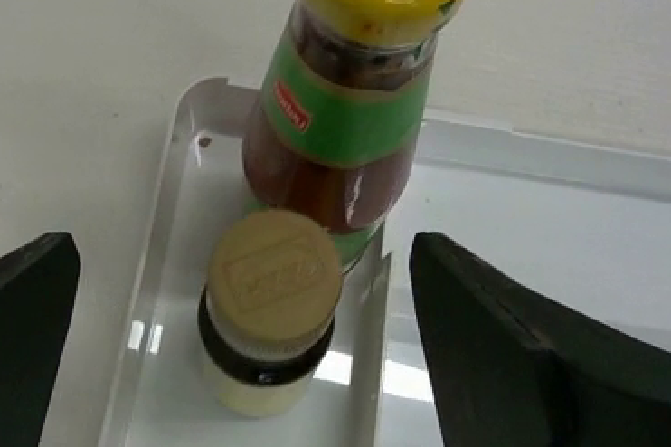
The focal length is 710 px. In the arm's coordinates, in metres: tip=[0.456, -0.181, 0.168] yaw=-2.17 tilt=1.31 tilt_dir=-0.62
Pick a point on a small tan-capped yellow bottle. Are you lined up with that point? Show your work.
Small tan-capped yellow bottle: at (270, 315)
Going straight down, the gripper lands at: (240, 249)
Error right in the image ≈ 0.005 m
Error up in the image ≈ -0.015 m
Image right, in the arm's axes = (cos(yaw), sin(yaw)) = (cos(-2.17), sin(-2.17)) = (-0.564, -0.826)
Image up, in the arm's axes = (-sin(yaw), cos(yaw)) = (0.826, -0.564)
Move = error right × image right + error up × image up = 0.005 × (-0.564, -0.826) + (-0.015) × (0.826, -0.564) = (-0.015, 0.004) m
New position = tip + move = (0.456, -0.181) + (-0.015, 0.004) = (0.441, -0.177) m
Distance to move = √((-0.015)² + 0.004²) = 0.016 m
Lined up (within 0.02 m)? 0.016 < 0.02, so yes
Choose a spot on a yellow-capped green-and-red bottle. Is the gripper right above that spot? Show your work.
Yellow-capped green-and-red bottle: at (359, 73)
Going straight down, the gripper lands at: (240, 249)
Error right in the image ≈ 0.023 m
Error up in the image ≈ 0.033 m
Image right, in the arm's axes = (cos(yaw), sin(yaw)) = (cos(-2.17), sin(-2.17)) = (-0.564, -0.826)
Image up, in the arm's axes = (-sin(yaw), cos(yaw)) = (0.826, -0.564)
Move = error right × image right + error up × image up = 0.023 × (-0.564, -0.826) + 0.033 × (0.826, -0.564) = (0.014, -0.038) m
New position = tip + move = (0.456, -0.181) + (0.014, -0.038) = (0.470, -0.219) m
Distance to move = √(0.014² + (-0.038)²) = 0.040 m
Lined up (within 0.02 m)? 0.040 ≥ 0.02, so no
